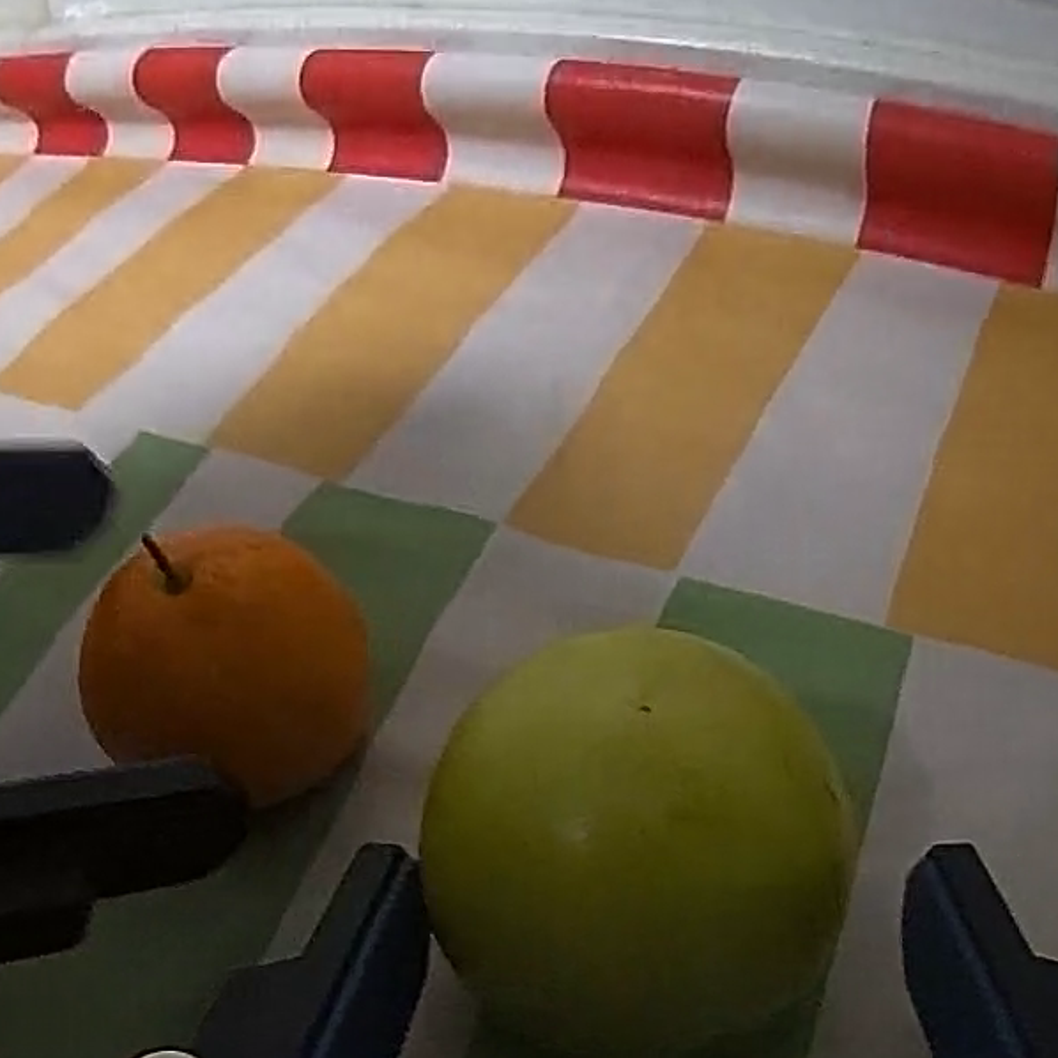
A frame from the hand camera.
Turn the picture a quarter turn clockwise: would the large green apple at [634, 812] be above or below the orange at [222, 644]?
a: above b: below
b
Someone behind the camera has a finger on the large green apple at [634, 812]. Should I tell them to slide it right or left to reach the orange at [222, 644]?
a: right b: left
b
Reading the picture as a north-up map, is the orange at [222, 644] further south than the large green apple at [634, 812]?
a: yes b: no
b
